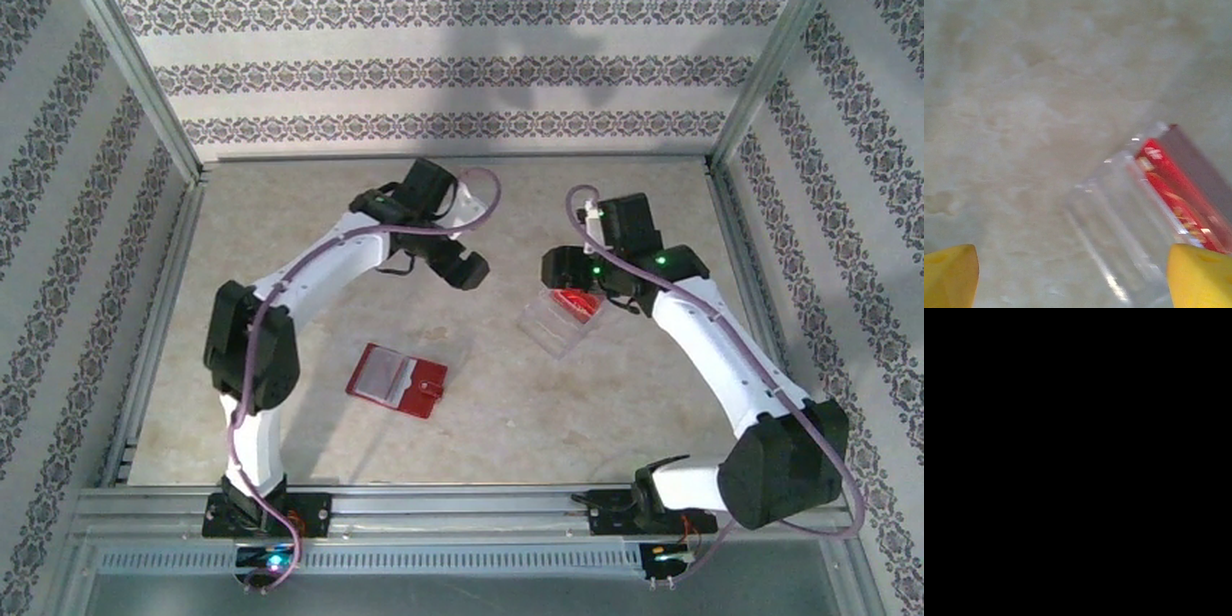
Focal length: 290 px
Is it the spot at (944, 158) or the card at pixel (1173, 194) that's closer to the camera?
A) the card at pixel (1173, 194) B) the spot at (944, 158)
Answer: A
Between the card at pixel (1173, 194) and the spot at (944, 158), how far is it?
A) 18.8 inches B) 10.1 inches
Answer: B
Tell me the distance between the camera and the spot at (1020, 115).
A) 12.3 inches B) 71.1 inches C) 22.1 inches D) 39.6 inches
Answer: A
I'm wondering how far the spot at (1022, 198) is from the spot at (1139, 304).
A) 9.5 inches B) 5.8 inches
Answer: B
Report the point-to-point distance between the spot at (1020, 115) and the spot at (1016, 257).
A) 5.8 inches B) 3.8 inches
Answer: A
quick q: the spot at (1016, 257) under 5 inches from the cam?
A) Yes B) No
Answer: B
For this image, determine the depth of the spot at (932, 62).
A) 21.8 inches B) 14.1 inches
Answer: B
